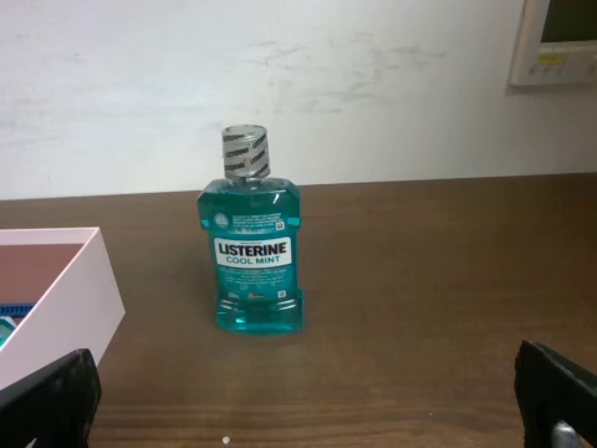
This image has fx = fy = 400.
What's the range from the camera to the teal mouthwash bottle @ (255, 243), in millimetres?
312mm.

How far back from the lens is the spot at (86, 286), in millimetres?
308mm.

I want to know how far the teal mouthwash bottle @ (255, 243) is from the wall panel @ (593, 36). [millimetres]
551mm.

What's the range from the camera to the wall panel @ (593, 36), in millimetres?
539mm.

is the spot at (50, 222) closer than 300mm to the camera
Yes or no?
No.

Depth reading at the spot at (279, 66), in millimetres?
551mm.

